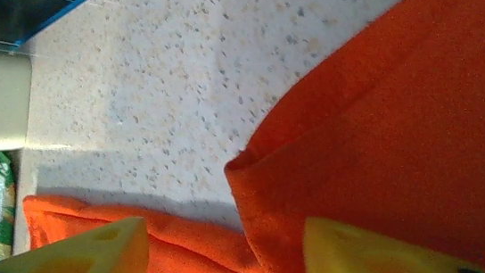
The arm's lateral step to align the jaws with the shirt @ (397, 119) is 5 cm right.
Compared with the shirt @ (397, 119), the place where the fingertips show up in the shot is lower.
